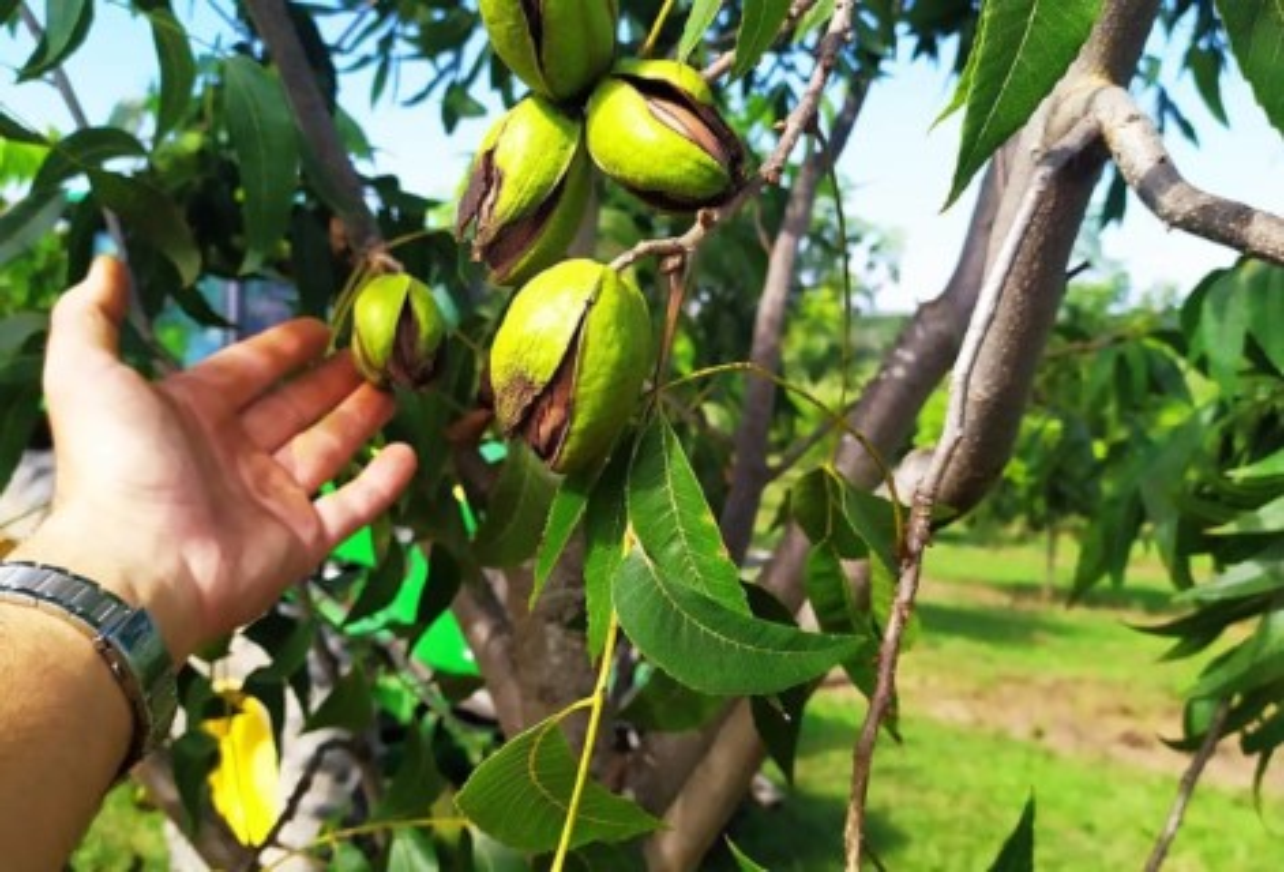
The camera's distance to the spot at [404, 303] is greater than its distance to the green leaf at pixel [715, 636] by 21.9 cm.
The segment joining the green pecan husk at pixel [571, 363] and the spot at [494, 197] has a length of 5.6 cm.
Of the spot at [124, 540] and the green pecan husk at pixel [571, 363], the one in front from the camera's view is the green pecan husk at pixel [571, 363].
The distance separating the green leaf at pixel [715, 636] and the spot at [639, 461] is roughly 5.8 cm.
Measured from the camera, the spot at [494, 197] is 53.5 cm away.
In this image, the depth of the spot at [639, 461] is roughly 51.9 cm.
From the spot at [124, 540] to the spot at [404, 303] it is 13.6 cm.
